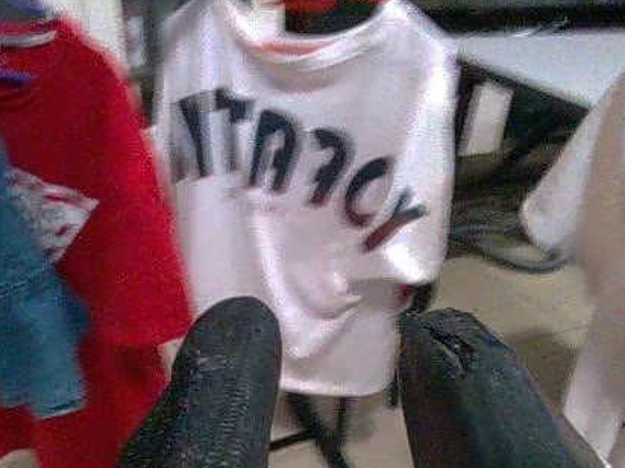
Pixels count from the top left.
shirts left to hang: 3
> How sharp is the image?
Blurry and grainy
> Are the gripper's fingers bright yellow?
No, the gripper's fingers are black.
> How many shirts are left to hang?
There are 3 shirts left to hang.
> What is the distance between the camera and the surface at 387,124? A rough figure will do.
0.69 meters.
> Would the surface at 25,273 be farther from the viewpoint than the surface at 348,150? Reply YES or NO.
NO.
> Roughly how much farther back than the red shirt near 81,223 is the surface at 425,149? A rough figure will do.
0.11 meters.
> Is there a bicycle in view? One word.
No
